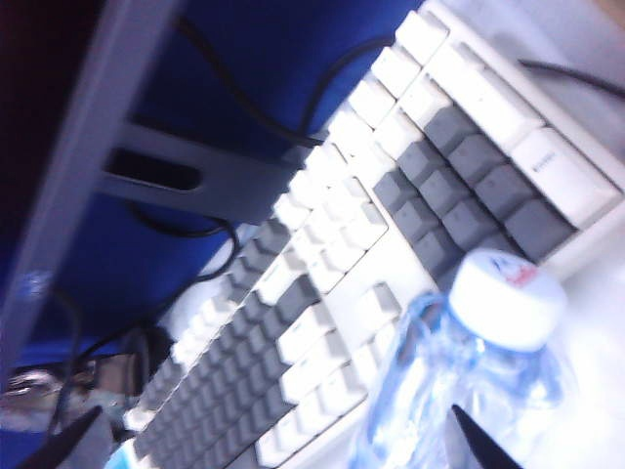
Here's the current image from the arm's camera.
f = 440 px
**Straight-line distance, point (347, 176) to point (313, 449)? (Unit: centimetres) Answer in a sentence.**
It comes to 15.5 centimeters.

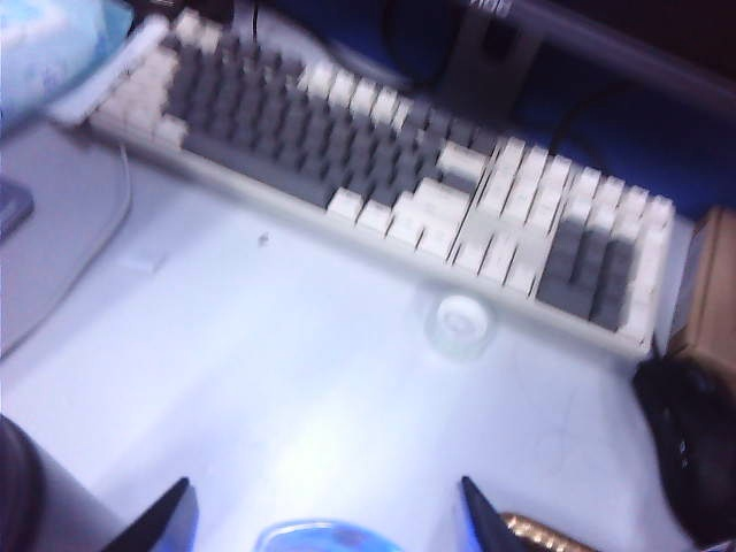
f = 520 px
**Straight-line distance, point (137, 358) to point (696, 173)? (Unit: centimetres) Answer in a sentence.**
It comes to 47.1 centimeters.

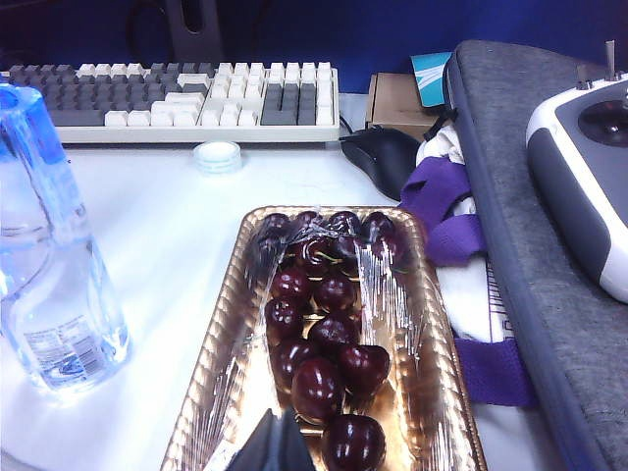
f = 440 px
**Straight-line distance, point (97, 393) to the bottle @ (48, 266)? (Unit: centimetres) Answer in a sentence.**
It comes to 8.7 centimeters.

